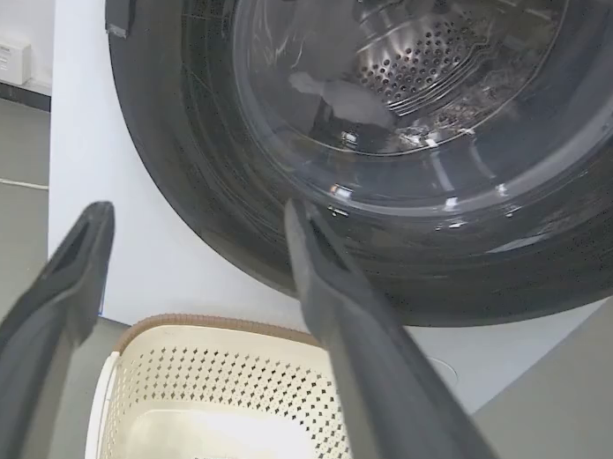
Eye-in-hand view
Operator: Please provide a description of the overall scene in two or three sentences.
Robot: The photo shows the front of a white washing machine with a dark-rimmed, transparent door, through which a perforated metal drum is visible. A cream-coloured basket with a brown rim sits beneath it in the image, and two grey gripper fingers extend into view from the bottom edge.
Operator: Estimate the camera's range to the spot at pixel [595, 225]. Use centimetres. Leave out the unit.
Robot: 40
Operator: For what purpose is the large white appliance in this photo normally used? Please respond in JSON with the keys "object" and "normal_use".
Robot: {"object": "washing machine", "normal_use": "washing clothes and other laundry"}
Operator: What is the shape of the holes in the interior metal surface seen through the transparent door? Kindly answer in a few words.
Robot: Small and round.
